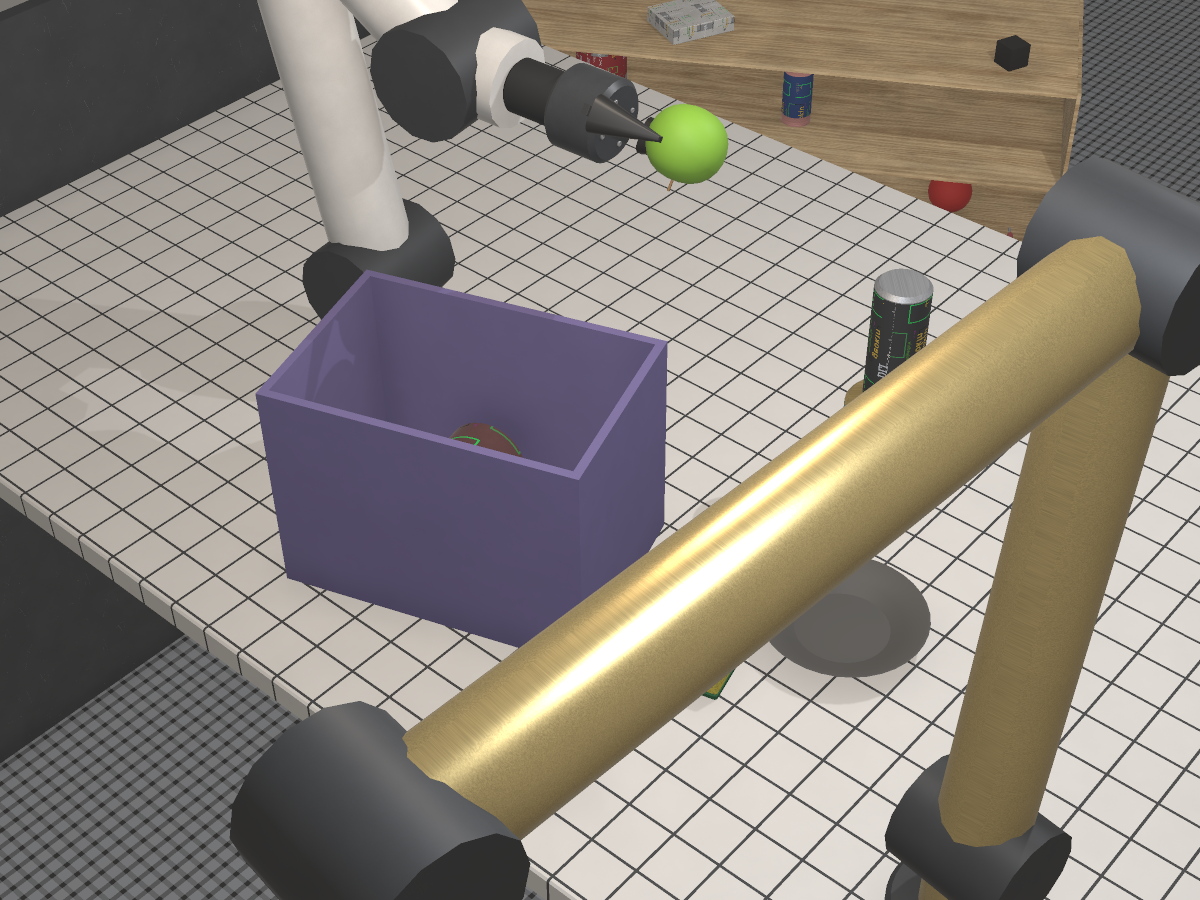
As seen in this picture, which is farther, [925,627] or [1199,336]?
[925,627]

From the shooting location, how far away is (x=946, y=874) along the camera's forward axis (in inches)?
49.74

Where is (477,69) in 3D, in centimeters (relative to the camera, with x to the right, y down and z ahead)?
(-10.8, -33.7, 157.9)

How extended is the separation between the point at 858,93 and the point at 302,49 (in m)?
1.29

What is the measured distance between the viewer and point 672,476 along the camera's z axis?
5.805 feet

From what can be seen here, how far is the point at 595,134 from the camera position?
1540 millimetres

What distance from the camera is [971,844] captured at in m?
1.25

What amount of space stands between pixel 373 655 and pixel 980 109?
5.054ft

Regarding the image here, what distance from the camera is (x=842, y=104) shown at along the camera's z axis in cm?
273.2

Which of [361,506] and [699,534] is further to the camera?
[361,506]

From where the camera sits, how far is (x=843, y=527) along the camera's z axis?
86.1 cm

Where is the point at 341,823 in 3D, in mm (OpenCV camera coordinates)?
(-108, 155, 743)

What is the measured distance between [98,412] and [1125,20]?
3126 millimetres

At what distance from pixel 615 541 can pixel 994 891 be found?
1.583 ft

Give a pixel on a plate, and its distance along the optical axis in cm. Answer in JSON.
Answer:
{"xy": [860, 626], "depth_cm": 160.5}

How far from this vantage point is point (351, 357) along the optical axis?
5.445 ft

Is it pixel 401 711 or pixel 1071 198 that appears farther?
pixel 401 711

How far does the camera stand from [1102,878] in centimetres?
140.0
